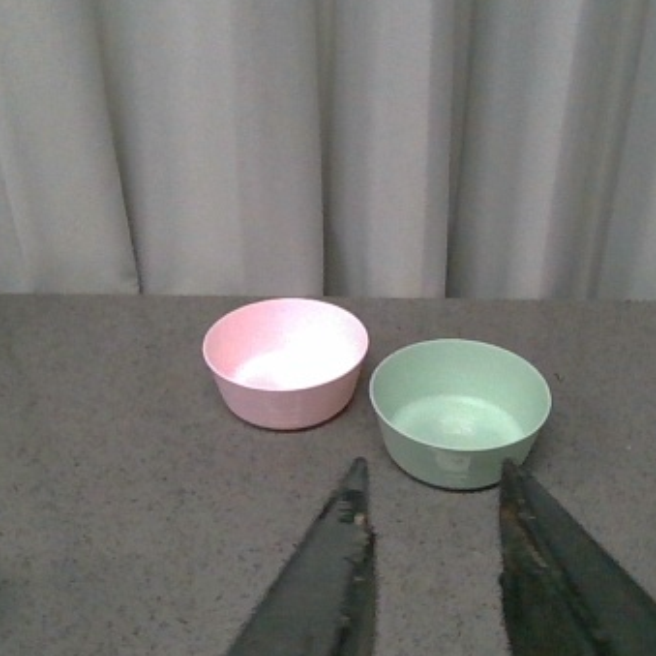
With the gripper opened to 9 centimeters, will the pink bowl at (285, 358) fit between the fingers? No
